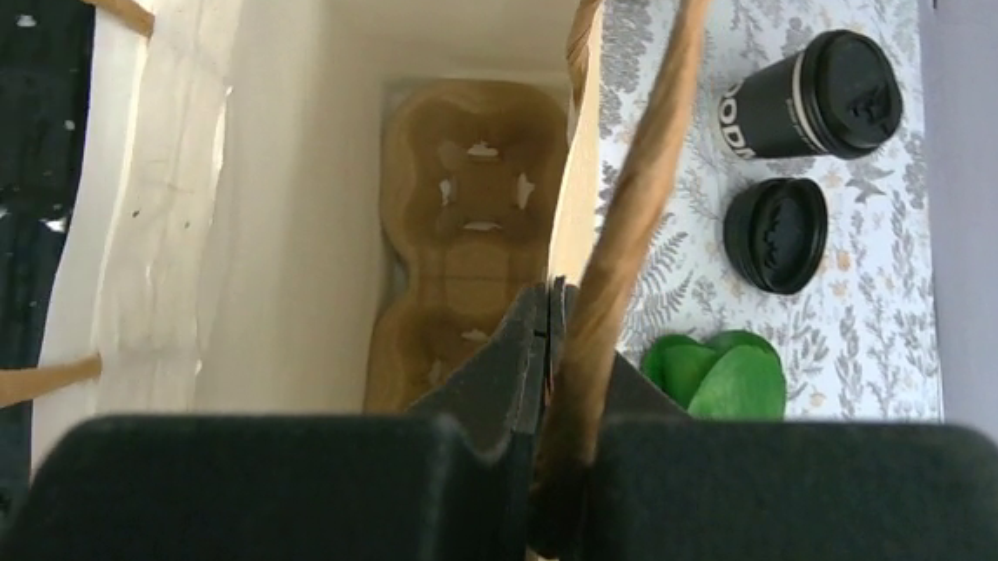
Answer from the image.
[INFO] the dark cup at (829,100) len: 121 mm.
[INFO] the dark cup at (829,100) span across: 79 mm.
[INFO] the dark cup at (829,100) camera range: 444 mm.
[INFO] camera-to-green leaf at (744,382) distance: 448 mm.
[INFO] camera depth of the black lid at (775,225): 533 mm.
